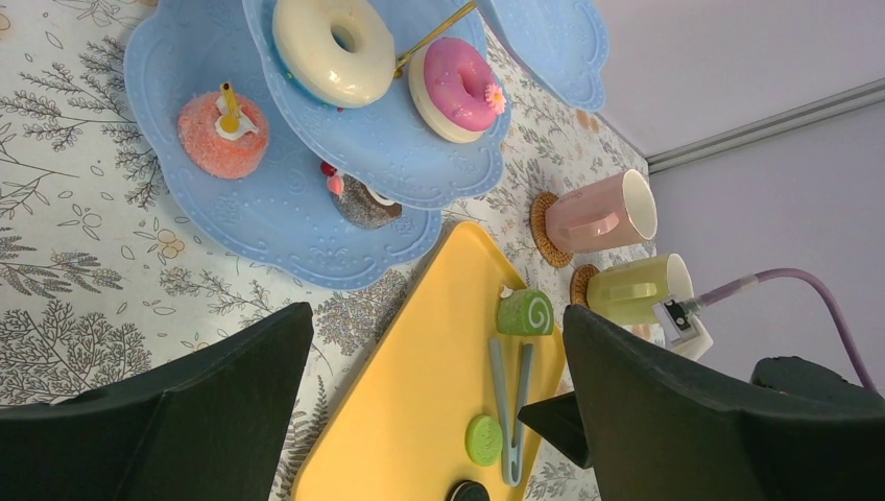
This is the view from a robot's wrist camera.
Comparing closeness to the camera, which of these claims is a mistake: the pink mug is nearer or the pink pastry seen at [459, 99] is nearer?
The pink mug is nearer
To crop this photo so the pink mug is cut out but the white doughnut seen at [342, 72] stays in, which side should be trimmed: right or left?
Right
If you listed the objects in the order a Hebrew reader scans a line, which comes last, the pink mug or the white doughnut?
The white doughnut
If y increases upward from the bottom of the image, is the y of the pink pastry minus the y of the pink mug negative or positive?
Positive
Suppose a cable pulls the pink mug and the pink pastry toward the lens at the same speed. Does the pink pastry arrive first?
Yes
